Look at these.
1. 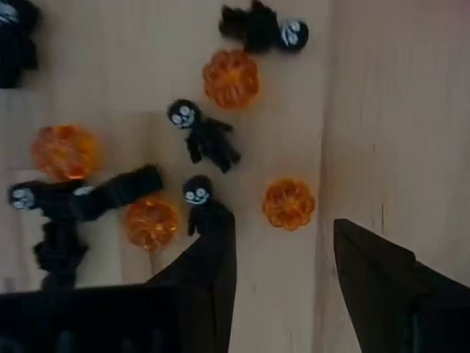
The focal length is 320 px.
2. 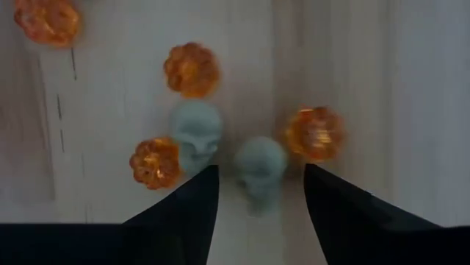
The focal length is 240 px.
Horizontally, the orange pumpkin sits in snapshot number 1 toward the left.
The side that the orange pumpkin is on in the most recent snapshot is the left.
